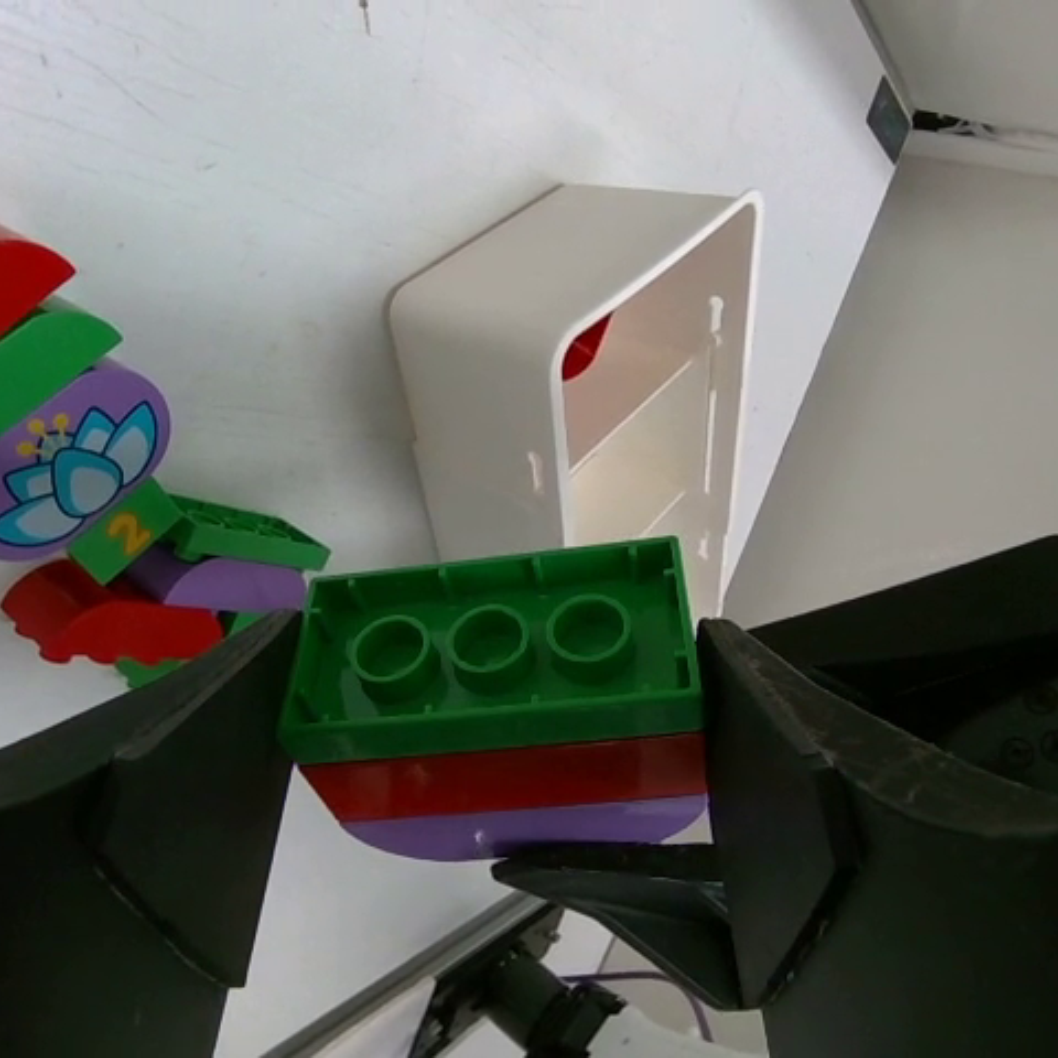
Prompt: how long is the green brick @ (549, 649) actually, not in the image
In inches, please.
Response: 2.5in or so.

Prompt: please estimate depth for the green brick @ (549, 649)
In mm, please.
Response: Maybe 134mm.

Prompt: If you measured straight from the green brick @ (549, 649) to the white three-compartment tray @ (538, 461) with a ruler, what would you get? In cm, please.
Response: approx 19.0cm

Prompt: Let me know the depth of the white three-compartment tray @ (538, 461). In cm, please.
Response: I'd say 31.8cm.

